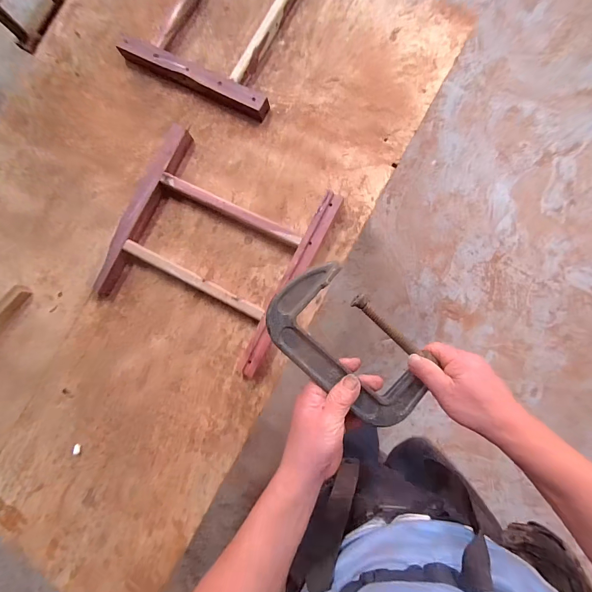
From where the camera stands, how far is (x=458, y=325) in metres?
1.20

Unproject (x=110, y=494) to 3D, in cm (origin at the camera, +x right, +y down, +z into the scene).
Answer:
(-31.1, 33.3, 54.3)

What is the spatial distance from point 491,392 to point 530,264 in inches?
43.55

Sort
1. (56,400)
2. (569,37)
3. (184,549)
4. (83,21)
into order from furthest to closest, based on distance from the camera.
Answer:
(569,37) > (83,21) > (56,400) > (184,549)

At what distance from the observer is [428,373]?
357 millimetres

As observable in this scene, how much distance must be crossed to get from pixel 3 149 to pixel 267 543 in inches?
33.17

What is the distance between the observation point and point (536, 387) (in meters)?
1.15

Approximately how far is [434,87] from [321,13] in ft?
0.84

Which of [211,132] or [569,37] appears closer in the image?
[211,132]

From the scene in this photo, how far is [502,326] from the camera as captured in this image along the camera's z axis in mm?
1180

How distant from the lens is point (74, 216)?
608 millimetres

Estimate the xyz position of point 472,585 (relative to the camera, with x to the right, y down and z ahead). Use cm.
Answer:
(14.7, 24.1, 27.0)

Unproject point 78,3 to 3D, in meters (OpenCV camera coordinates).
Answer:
(-0.439, -0.590, 0.655)

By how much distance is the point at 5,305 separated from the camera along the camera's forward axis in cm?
58.7

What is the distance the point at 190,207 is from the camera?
59.0 centimetres

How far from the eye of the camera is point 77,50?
65.4cm

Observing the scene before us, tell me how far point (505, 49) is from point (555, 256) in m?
0.82

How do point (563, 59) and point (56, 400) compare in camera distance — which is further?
point (563, 59)

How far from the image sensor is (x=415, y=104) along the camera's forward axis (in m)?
0.56

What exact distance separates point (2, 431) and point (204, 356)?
1.306ft

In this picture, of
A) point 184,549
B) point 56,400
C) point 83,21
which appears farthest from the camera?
point 83,21

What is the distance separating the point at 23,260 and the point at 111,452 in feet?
1.32

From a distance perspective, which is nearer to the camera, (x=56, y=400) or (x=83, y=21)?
(x=56, y=400)
